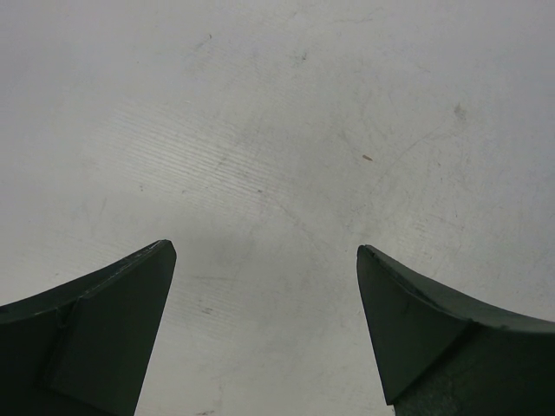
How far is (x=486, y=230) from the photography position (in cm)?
40.7

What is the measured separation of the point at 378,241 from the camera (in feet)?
1.236

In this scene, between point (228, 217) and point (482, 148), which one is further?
point (482, 148)

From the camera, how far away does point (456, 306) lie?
0.264 feet

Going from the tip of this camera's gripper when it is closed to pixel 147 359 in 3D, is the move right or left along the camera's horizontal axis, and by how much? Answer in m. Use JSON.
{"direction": "left", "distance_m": 0.041}

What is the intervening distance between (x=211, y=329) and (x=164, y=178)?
0.156 meters

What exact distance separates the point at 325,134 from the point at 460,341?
1.022 ft

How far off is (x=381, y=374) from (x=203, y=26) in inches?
13.16

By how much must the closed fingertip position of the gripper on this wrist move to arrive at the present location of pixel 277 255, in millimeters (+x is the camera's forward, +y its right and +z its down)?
(203, 6, 27)

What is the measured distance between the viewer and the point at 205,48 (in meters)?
0.329

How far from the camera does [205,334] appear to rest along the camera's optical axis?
0.340m

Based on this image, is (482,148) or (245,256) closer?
(245,256)

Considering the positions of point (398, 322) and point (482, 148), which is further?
point (482, 148)

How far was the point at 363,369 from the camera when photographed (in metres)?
0.379

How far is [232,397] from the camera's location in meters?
0.349

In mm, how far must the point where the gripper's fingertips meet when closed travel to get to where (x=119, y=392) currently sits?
74

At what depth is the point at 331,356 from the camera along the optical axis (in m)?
0.370

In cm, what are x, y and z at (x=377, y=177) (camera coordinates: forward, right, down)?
(37.3, 11.2, -3.8)

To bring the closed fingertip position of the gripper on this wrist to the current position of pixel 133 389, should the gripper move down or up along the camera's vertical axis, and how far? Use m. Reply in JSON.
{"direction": "down", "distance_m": 0.041}

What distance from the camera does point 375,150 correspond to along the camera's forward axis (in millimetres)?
371

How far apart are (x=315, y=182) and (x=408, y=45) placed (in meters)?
0.187

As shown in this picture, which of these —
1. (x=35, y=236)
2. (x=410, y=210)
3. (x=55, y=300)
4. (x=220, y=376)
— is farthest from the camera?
(x=410, y=210)

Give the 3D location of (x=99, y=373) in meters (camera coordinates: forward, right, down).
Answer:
(0.090, -0.047, 0.043)

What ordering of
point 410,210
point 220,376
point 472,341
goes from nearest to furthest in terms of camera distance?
point 472,341 < point 220,376 < point 410,210

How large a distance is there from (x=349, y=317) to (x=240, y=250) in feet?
0.464

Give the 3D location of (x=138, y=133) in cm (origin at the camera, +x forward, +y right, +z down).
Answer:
(31.9, -12.9, -7.3)

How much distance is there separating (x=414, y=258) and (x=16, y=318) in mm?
385
